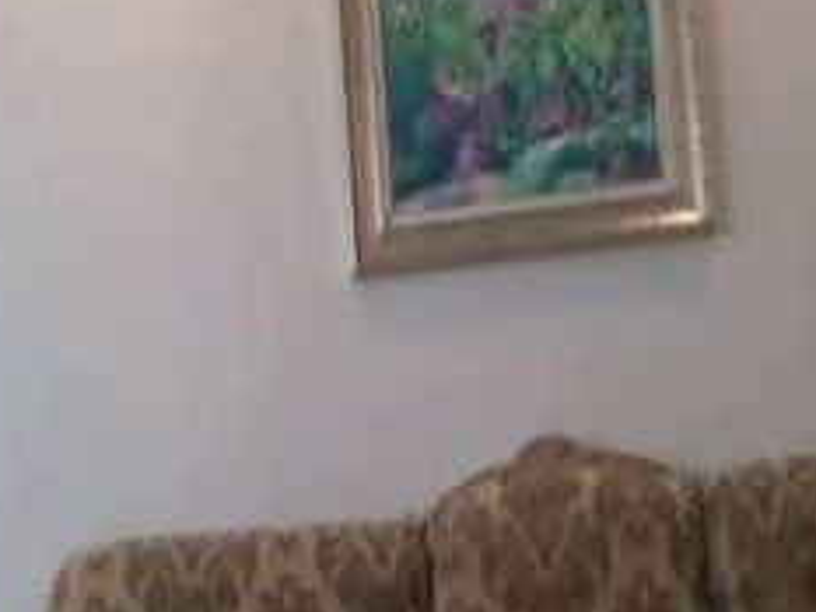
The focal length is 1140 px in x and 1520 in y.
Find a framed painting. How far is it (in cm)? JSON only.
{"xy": [516, 15], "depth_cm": 260.4}
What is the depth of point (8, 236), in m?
2.62
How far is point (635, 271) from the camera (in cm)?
255.5
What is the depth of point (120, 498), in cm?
253.1
